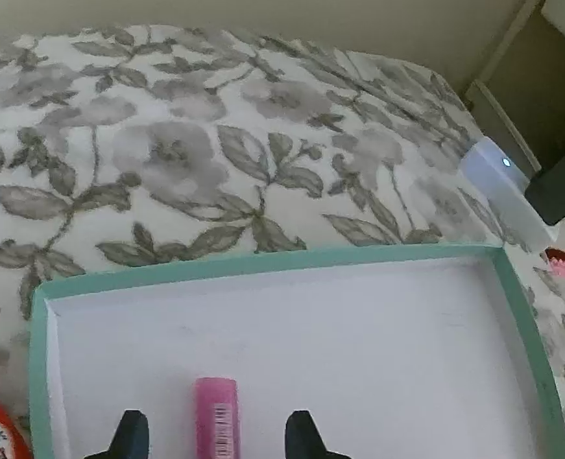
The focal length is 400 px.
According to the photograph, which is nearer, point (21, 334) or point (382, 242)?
point (21, 334)

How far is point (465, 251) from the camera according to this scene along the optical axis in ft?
0.810

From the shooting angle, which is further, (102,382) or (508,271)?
(508,271)

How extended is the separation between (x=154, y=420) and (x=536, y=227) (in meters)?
0.346

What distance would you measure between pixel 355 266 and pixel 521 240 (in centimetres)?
21.3

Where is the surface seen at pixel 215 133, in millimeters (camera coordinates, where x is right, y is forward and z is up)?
(-43, 262, 66)

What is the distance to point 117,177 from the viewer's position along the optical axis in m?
0.230

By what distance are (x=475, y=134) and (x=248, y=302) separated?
35.1cm

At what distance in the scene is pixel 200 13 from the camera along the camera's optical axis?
390mm

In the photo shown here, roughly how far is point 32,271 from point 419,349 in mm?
223

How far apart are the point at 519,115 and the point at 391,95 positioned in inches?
8.63

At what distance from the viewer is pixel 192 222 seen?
22.7 centimetres

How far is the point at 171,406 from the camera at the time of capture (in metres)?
0.161

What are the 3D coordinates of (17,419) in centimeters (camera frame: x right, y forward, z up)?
(-12.0, 13.6, -8.3)

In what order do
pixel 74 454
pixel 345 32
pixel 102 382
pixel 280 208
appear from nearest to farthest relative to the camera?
1. pixel 74 454
2. pixel 102 382
3. pixel 280 208
4. pixel 345 32

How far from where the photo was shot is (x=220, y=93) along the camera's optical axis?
1.007ft

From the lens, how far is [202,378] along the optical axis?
17.3cm

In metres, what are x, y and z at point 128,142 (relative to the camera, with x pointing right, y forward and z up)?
(-0.096, 0.242, 0.060)

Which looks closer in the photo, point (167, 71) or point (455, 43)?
point (167, 71)

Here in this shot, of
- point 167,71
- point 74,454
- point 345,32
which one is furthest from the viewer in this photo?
point 345,32

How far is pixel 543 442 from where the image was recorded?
0.204 meters

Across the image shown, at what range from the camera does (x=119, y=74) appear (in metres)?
0.294

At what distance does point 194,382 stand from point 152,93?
222 mm
